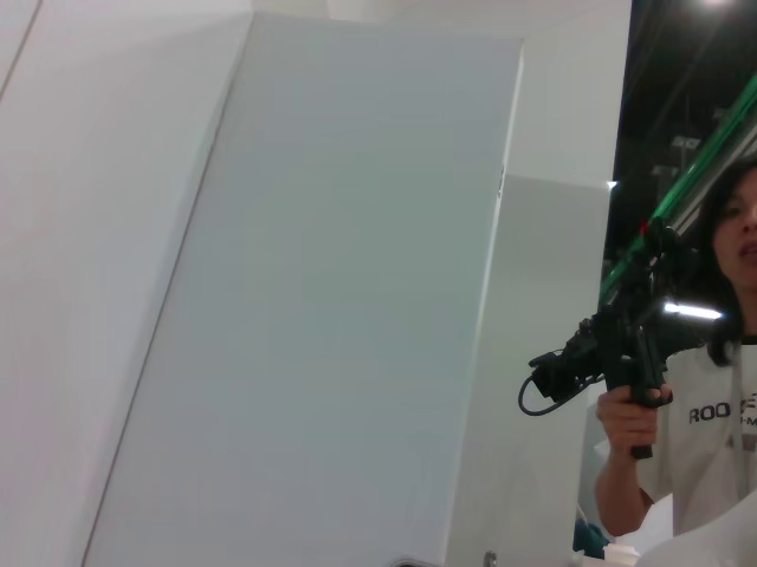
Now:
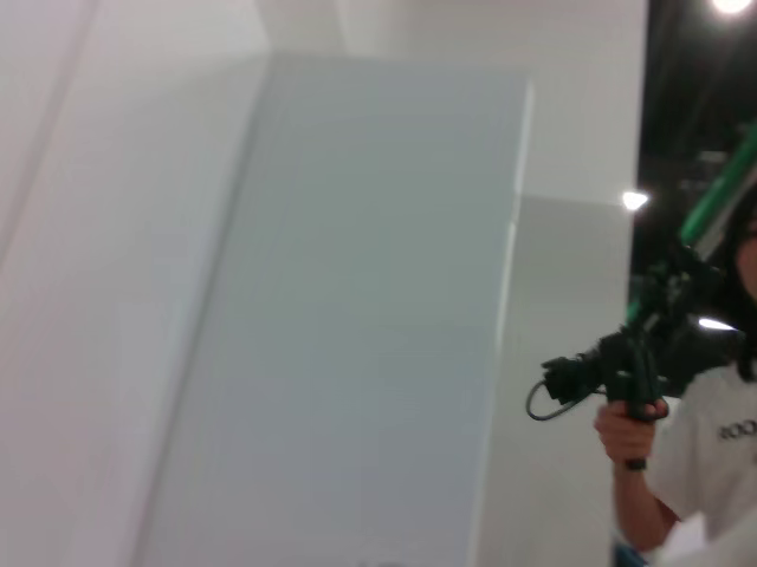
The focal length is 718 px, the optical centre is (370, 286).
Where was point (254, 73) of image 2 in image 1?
[236, 36]
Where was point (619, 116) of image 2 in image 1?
[602, 97]
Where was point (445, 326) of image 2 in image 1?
[433, 305]
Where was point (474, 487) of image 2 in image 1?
[461, 470]
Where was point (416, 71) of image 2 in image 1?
[406, 39]
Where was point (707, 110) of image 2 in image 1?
[684, 96]
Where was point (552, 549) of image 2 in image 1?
[527, 531]
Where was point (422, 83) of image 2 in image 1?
[412, 51]
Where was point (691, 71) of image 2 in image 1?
[669, 56]
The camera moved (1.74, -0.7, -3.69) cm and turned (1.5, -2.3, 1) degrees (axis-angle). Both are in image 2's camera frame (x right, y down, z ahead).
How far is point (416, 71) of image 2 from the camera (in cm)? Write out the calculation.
Match in image 1: (406, 39)
Lens distortion: small
With the camera's turn undone = (406, 39) rotated by (-1.5, 2.3, -1) degrees = (430, 58)
Parallax in x = 430 - 416 = 14 px
Pixels from centre = 430 - 370 = 60 px
Depth = (focal length * move right - pixels from centre * move ahead) / parallax = (718 * 1.74 - 60 * (-3.69)) / 14 = (1249.32 - (-221.4)) / 14 = 1470.72 / 14 = 105.1 cm
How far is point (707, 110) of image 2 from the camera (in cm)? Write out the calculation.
Match in image 1: (684, 96)
Lens distortion: small
With the camera's turn undone = (684, 96) rotated by (-1.5, 2.3, -1) degrees = (713, 107)
Parallax in x = 713 - 707 = 6 px, too small to triangulate
Depth by eye: about 393.9 cm
